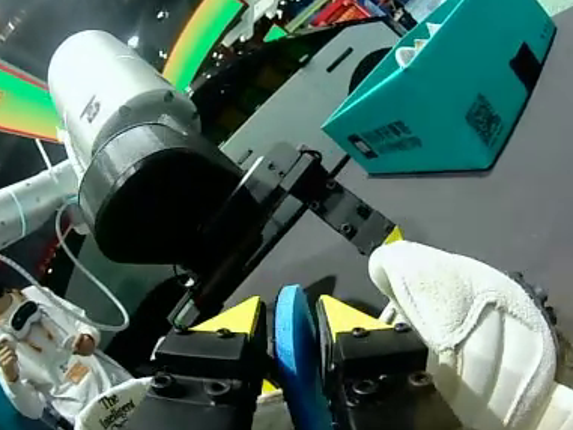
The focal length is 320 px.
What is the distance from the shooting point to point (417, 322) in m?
0.092

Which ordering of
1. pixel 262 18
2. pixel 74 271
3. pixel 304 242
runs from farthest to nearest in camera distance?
pixel 262 18, pixel 74 271, pixel 304 242

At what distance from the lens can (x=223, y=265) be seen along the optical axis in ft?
0.603

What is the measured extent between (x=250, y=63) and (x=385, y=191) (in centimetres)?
237.3

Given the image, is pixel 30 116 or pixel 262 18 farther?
pixel 262 18

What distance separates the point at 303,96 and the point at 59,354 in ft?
8.013

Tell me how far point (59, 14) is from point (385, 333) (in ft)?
21.766

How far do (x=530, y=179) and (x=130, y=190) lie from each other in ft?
0.953

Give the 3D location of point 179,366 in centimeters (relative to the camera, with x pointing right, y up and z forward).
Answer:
(-3.0, -4.4, 8.1)

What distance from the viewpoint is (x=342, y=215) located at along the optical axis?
0.160m

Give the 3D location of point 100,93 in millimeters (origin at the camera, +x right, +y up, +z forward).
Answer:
(-134, 83, 187)

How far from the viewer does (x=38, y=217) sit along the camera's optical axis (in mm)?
473

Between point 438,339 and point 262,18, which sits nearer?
point 438,339

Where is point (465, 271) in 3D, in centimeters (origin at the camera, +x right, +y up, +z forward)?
(5.9, -2.0, 9.4)

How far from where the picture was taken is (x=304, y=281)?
52.6cm

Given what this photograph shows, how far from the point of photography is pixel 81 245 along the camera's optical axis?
2451mm

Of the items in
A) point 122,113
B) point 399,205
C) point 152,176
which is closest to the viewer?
point 152,176

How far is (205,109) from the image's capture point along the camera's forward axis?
2.553 m

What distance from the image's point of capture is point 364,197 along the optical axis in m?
0.574

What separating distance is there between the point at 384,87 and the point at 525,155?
16.7cm

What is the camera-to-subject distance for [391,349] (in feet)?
0.253

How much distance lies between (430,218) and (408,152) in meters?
0.117

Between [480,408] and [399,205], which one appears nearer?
[480,408]
